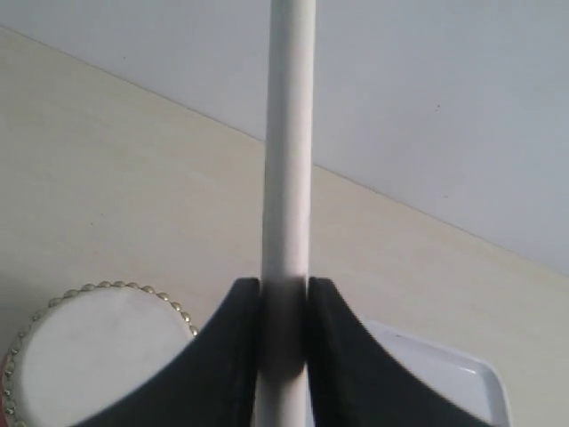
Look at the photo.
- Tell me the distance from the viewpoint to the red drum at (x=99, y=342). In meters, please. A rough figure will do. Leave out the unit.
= 0.29
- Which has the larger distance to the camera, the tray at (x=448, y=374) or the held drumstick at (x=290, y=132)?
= tray
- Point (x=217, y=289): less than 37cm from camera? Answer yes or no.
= no
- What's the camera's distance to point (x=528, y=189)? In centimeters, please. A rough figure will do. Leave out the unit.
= 60
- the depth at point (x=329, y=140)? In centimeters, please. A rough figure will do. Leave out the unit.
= 62
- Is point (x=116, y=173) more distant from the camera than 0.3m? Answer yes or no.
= yes
